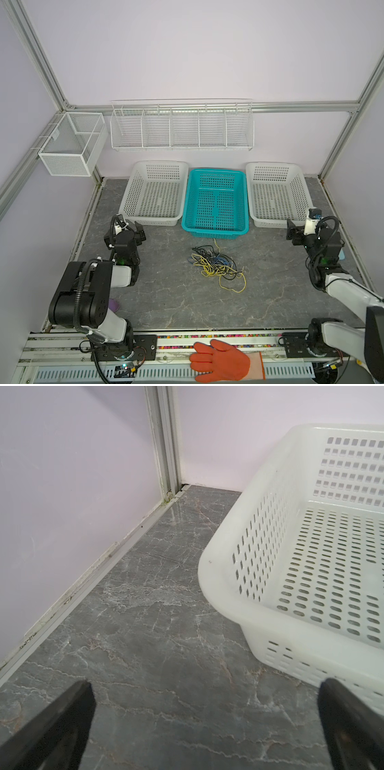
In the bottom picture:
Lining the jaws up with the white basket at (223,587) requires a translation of 1.4 centimeters to the right and 2.1 centimeters up.
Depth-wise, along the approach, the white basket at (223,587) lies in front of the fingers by 4.4 centimeters.
